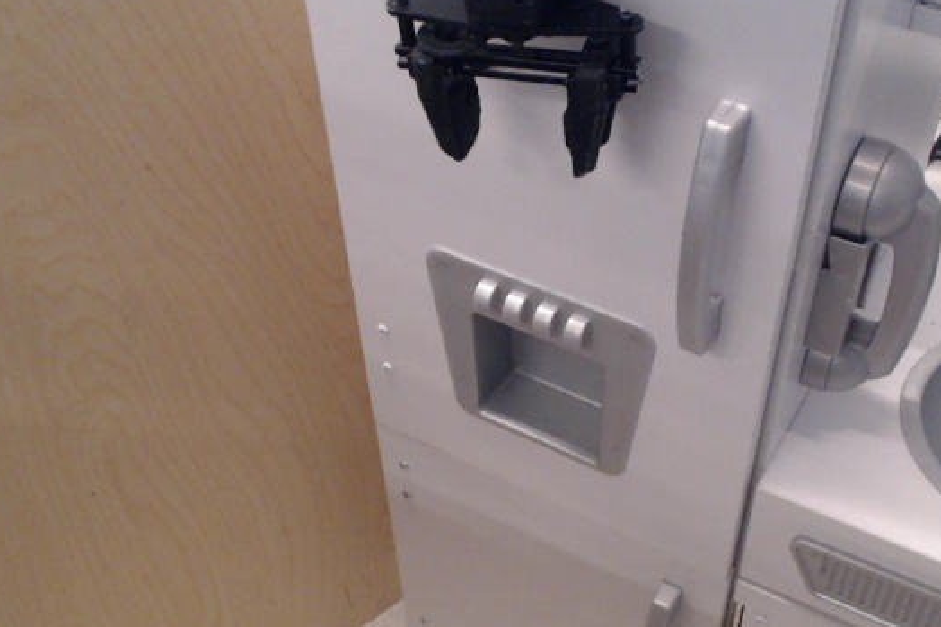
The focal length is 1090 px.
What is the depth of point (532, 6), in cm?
40.8
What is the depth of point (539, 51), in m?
0.438
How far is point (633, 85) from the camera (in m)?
0.427
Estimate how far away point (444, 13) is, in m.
0.430
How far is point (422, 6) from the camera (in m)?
0.435
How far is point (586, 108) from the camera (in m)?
0.431
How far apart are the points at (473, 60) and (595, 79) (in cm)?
5.5
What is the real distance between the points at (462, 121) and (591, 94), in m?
0.069
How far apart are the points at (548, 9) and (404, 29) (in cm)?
6.2
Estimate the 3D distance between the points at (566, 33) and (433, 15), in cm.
5.6
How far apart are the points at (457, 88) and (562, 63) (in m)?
0.050
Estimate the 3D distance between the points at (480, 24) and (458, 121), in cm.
5.3
